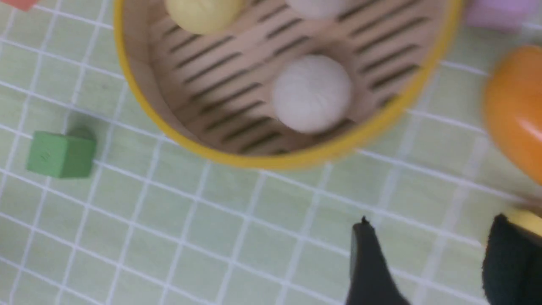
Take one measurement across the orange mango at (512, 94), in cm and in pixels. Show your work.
Actual size ~ 6.8 cm
Edges: (512, 51), (512, 162)
Size in pixels = 162 - 51 = 111 px
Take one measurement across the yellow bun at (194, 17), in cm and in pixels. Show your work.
Actual size ~ 4.5 cm
Edges: (171, 17), (236, 17)
Size in pixels = 236 - 171 = 65 px
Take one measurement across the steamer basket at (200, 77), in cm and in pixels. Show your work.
Actual size ~ 19.7 cm
Edges: (129, 84), (423, 84)
Size in pixels = 423 - 129 = 294 px
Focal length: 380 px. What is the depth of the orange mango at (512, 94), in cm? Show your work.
Depth = focal length * actual size / size in pixels = 380 * 6.8 / 111 = 23.3 cm
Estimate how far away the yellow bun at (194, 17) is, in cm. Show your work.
Depth = focal length * actual size / size in pixels = 380 * 4.5 / 65 = 26.3 cm
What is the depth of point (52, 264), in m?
0.363
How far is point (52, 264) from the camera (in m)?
0.363
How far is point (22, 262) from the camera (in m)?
0.372
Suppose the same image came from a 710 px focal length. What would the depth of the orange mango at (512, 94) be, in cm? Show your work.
Depth = focal length * actual size / size in pixels = 710 * 6.8 / 111 = 43.5 cm
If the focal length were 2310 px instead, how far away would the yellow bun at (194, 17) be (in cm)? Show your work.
Depth = focal length * actual size / size in pixels = 2310 * 4.5 / 65 = 159.9 cm
